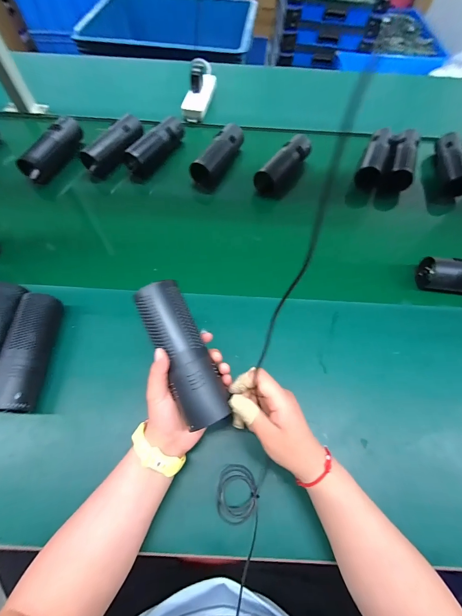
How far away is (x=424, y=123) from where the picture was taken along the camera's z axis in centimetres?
122.5

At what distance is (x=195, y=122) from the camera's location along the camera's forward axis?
2.386 ft

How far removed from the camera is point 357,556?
0.938ft

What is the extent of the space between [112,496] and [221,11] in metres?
1.70

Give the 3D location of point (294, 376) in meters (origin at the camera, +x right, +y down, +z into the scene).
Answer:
(0.098, 0.106, 0.424)

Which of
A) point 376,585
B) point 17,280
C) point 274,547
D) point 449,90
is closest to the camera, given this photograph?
point 376,585

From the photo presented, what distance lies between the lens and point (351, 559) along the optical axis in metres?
0.29

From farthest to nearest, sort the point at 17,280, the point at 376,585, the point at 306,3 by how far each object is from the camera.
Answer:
the point at 306,3 > the point at 17,280 > the point at 376,585

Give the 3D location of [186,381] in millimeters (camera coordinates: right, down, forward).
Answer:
(-46, 76, 282)

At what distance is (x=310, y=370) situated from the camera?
0.43m

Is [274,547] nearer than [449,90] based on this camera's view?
Yes

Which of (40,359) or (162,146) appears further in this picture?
(162,146)

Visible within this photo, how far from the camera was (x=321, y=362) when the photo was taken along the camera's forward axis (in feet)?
1.42

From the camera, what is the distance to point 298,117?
114.4cm

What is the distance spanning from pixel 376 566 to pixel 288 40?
1974mm

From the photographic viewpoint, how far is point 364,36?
1362 mm

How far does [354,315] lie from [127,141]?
0.63m

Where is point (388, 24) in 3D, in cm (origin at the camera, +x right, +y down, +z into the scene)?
(99.1, -178.6, 173.3)

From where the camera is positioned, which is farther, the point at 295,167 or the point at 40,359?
the point at 295,167

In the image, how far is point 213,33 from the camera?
3.975 ft

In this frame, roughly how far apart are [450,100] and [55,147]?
4.881 feet

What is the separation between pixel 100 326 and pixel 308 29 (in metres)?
1.79

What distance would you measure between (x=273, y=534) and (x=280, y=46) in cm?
200.0
